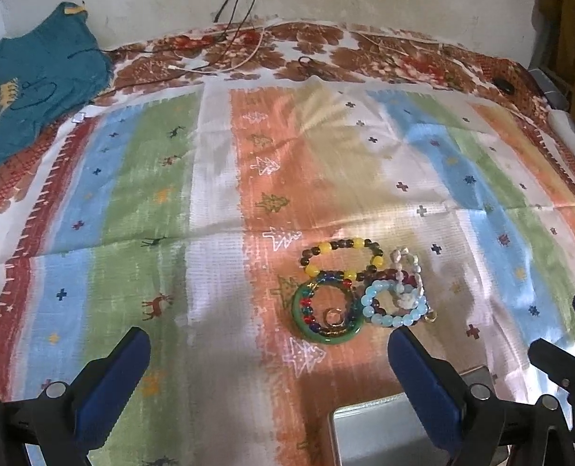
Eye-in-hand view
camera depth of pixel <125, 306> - 10.3 inches
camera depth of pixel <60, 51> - 21.0 inches
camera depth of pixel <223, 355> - 9.4 inches
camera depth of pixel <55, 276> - 10.8 inches
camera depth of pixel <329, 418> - 6.4 inches
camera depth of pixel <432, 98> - 24.6 inches
